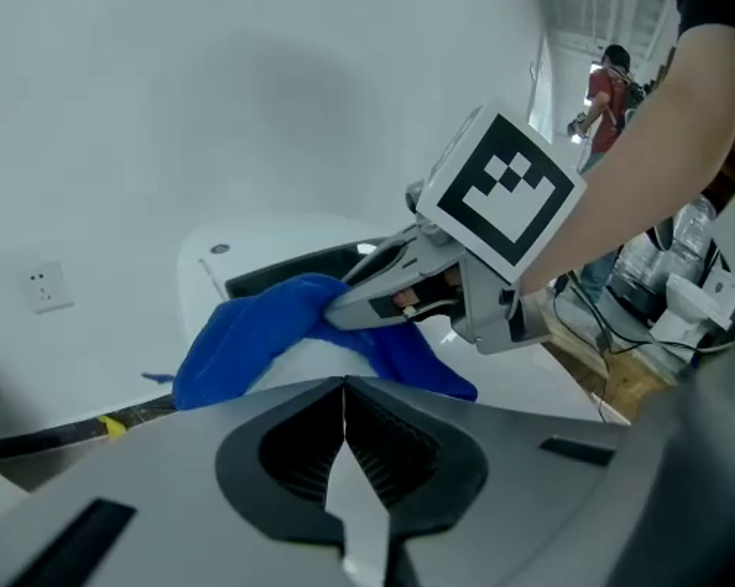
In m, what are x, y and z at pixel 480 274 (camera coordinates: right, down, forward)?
(0.061, -0.009, 0.113)

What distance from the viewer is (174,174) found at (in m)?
0.24

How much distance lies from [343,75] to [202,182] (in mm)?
352

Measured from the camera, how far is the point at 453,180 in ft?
0.30

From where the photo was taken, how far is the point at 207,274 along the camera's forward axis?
0.615ft

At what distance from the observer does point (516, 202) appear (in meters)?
0.09

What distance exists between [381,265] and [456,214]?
0.11 m

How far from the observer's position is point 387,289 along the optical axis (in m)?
0.14

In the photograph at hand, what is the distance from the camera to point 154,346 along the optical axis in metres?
0.34

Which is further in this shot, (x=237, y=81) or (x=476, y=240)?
(x=237, y=81)

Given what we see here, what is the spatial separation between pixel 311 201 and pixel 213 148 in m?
0.23

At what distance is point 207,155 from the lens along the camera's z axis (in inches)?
10.10

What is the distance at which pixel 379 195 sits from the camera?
0.60m

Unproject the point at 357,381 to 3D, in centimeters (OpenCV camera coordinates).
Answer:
(-0.4, 4.2, 10.3)

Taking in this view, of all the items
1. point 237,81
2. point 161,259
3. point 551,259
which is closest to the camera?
point 551,259

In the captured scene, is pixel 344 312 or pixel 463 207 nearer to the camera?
pixel 463 207

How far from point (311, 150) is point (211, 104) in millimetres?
207

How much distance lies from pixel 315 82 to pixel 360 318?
1.446 ft

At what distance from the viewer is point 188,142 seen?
224mm

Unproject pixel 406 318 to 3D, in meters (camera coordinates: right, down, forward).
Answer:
(0.027, 0.018, 0.156)

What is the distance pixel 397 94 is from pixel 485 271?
599 mm

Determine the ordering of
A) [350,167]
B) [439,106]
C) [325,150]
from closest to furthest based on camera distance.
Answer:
[325,150]
[350,167]
[439,106]

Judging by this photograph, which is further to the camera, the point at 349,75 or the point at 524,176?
the point at 349,75
